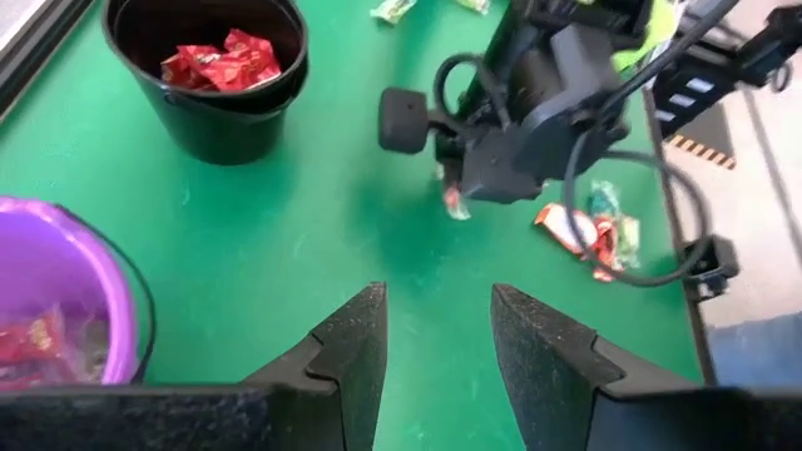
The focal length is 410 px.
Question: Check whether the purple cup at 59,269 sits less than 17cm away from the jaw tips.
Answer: no

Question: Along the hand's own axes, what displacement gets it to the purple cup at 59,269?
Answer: left: 21.9cm, down: 5.0cm, forward: 12.2cm

